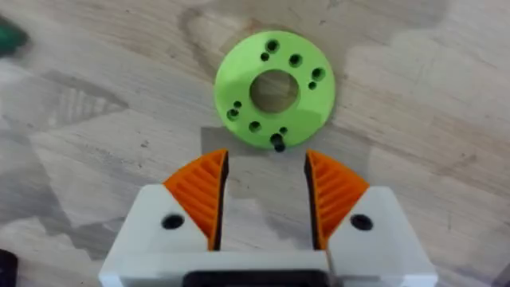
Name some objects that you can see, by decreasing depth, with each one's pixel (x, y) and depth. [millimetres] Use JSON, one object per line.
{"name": "black screw", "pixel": [276, 140], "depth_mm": 226}
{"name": "dark green object", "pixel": [12, 37], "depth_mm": 213}
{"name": "green disc with holes", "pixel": [290, 53], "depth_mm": 203}

